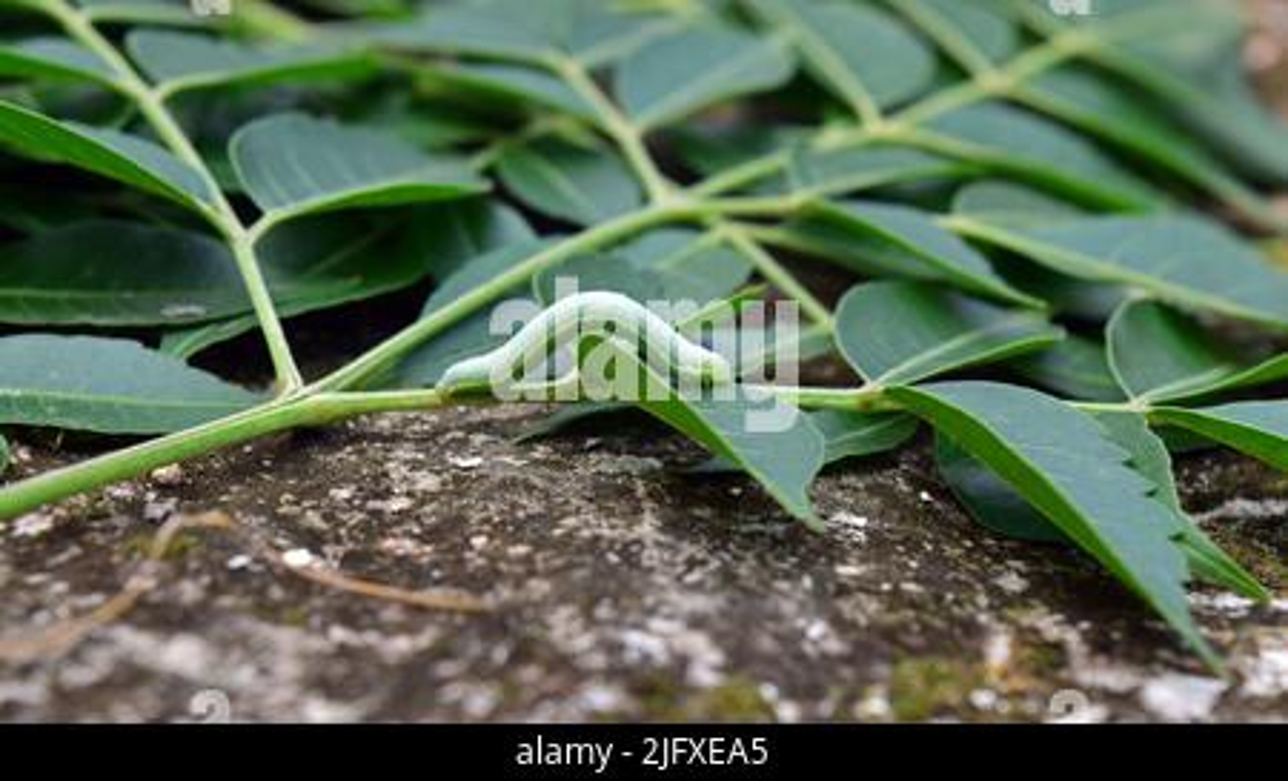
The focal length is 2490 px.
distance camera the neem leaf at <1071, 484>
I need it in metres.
Somewhere near 0.237 metres.
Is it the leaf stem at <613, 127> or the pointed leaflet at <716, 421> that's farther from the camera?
The leaf stem is more distant.
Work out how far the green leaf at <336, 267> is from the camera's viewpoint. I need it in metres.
Somewhere near 0.299 metres.
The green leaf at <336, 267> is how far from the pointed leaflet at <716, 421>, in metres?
About 0.073 metres, straight-line.
